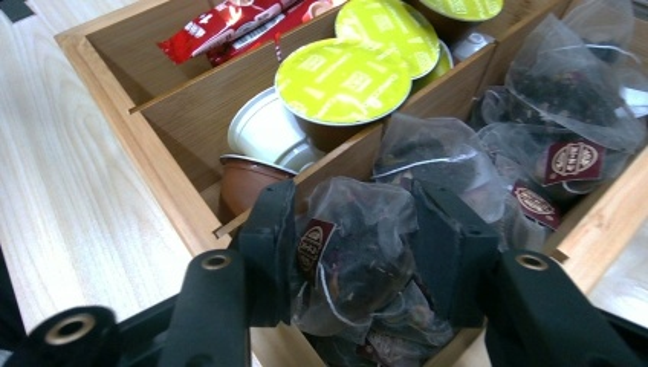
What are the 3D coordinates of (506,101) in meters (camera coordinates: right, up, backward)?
(0.084, 0.038, -0.152)

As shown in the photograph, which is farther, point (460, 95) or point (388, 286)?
point (460, 95)

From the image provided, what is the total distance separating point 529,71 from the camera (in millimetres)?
142

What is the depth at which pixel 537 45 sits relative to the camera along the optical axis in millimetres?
138

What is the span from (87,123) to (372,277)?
0.234 m

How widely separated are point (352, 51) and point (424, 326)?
0.108 metres

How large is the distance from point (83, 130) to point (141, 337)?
0.225m

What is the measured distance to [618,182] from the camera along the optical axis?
0.104 metres

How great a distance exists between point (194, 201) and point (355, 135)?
59 millimetres

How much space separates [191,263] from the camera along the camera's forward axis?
0.222 ft

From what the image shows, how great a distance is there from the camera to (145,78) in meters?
0.194

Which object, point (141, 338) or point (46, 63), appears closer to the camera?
point (141, 338)

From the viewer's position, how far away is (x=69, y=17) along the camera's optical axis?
30.9cm

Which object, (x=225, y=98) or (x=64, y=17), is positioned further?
(x=64, y=17)

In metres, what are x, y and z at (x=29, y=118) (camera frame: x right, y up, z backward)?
(-0.213, 0.047, -0.239)

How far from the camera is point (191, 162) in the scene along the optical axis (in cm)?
16.7

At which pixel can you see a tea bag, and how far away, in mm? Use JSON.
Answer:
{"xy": [355, 253], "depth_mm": 110}

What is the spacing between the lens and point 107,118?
0.132m
